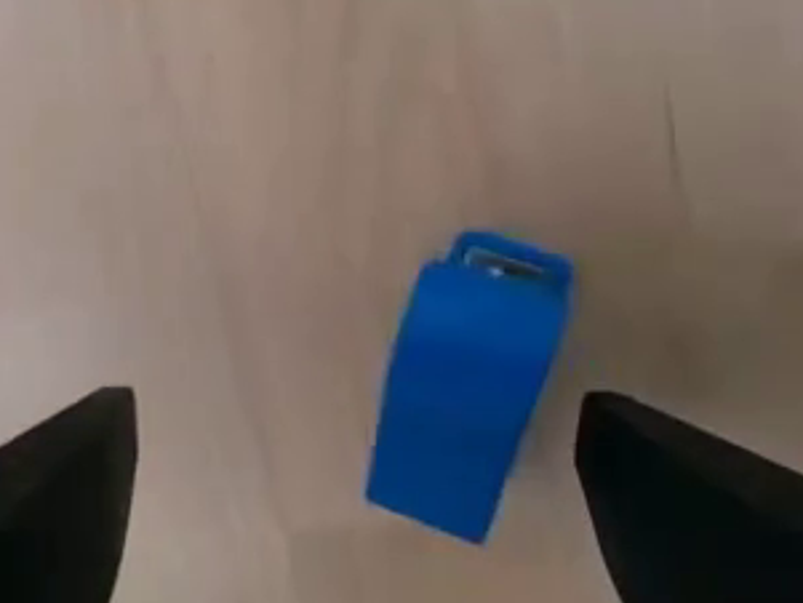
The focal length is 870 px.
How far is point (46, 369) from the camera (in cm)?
15.0
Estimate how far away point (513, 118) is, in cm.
11.4
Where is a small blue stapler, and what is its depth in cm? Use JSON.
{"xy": [468, 385], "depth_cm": 10.5}
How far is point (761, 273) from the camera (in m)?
0.108
